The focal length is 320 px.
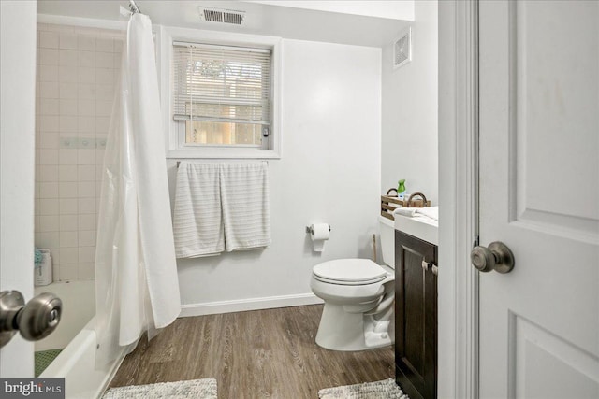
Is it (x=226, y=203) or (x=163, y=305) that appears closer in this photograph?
(x=163, y=305)

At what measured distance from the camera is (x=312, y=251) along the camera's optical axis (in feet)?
8.48

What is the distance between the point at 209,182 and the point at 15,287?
191cm

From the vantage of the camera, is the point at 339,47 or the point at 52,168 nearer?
the point at 52,168

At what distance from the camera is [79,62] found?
2166 millimetres

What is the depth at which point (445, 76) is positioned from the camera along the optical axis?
766mm

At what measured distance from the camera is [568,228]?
517mm

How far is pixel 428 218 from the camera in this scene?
132 cm

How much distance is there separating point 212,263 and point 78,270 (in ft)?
2.91

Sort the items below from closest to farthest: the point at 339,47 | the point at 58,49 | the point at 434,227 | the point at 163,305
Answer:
the point at 434,227 → the point at 163,305 → the point at 58,49 → the point at 339,47

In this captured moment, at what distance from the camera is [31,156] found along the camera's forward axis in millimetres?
467

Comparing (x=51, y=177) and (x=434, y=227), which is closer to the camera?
(x=434, y=227)

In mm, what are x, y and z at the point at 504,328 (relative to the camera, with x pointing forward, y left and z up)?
(634, -403, -255)

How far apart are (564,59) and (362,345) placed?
1.73 metres

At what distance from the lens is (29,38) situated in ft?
1.49

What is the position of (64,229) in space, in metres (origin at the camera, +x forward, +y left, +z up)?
(2.17, 1.58, -0.20)

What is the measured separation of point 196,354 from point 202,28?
7.12 feet

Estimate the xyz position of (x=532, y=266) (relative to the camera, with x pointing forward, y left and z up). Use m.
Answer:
(0.57, -0.41, -0.12)

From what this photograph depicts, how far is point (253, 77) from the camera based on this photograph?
99.3 inches

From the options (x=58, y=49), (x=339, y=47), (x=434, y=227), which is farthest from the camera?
(x=339, y=47)

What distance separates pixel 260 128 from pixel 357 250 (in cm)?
127

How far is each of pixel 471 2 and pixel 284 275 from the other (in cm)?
216

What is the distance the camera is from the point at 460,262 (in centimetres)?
74
